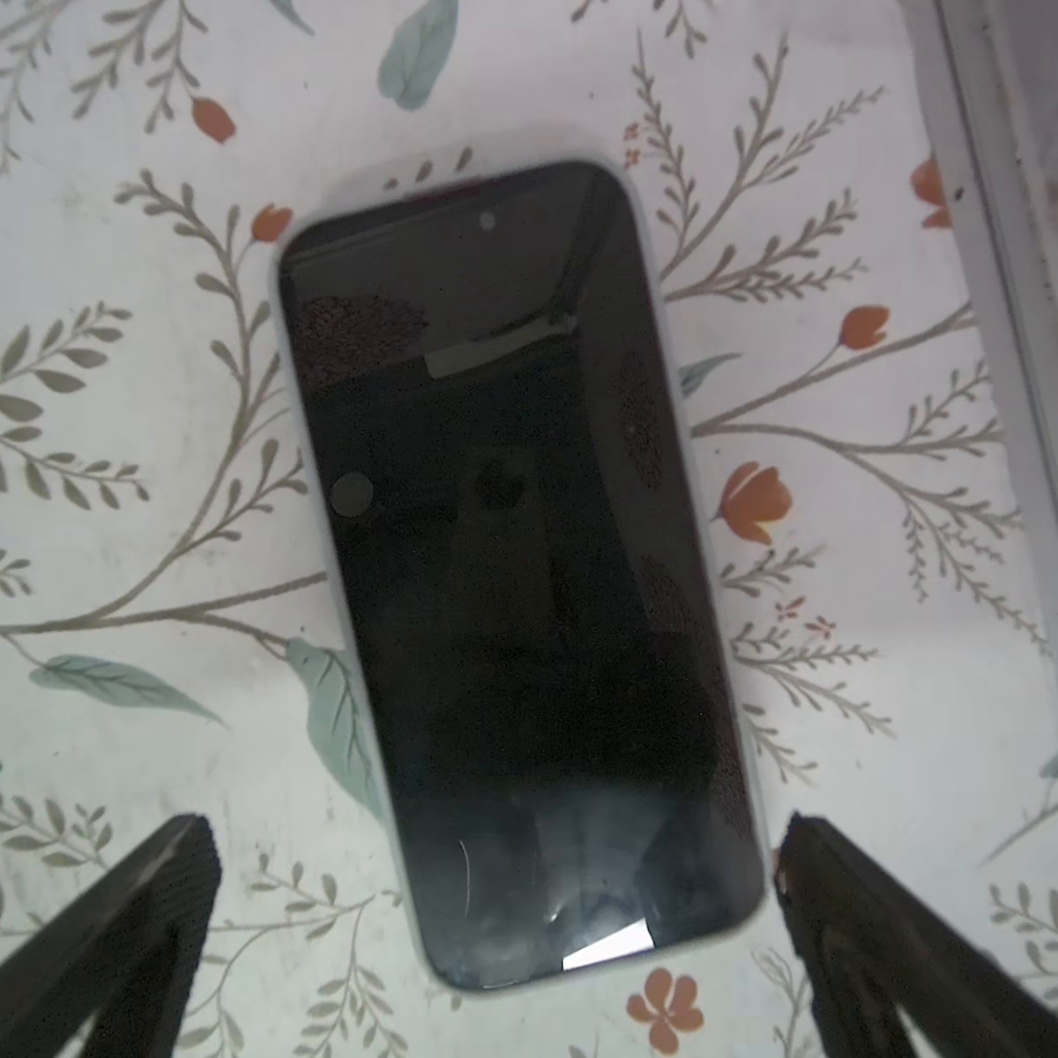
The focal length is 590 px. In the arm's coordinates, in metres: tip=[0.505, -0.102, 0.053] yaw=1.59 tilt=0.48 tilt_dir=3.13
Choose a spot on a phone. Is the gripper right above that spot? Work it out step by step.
Phone: pixel (468, 302)
Where the gripper would land: (494, 782)
Offset right in the picture: about -0.005 m
Offset up in the picture: about 0.090 m
Picture right, in the arm's axes = (cos(yaw), sin(yaw)) = (cos(1.59), sin(1.59)) = (-0.019, 1.000)
Picture up, in the arm's axes = (-sin(yaw), cos(yaw)) = (-1.000, -0.019)
Move = offset right * picture right + offset up * picture up = -0.005 * (-0.019, 1.000) + 0.090 * (-1.000, -0.019) = (-0.090, -0.007) m
New position = tip + move = (0.505, -0.102) + (-0.090, -0.007) = (0.415, -0.109) m
Length of the move = sqrt((-0.090)^2 + (-0.007)^2) = 0.090 m
Lined up (within 0.02 m)? 0.090 >= 0.02, so no
